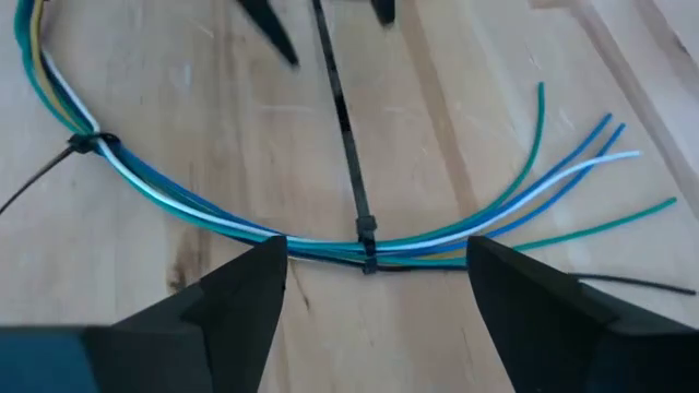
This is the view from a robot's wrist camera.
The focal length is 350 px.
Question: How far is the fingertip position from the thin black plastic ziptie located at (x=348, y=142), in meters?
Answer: It measures 0.080 meters.

